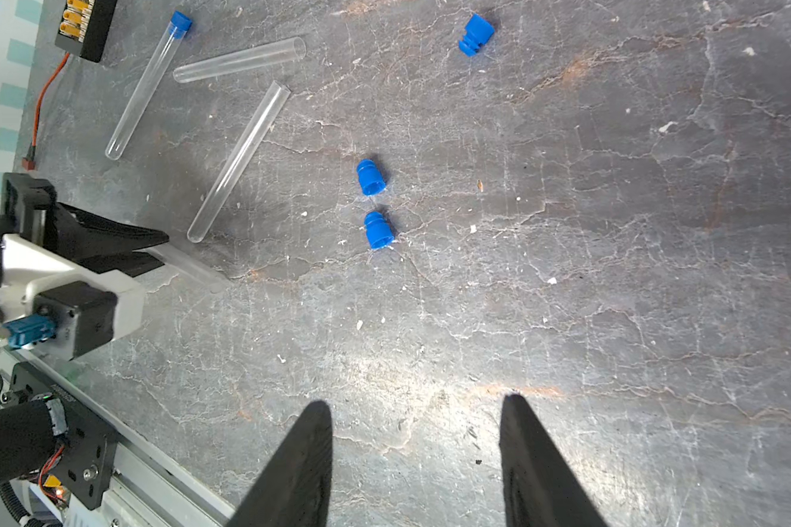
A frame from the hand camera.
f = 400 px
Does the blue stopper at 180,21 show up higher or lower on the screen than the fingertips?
higher

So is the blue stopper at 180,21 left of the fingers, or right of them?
left

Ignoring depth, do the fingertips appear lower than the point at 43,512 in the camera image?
no

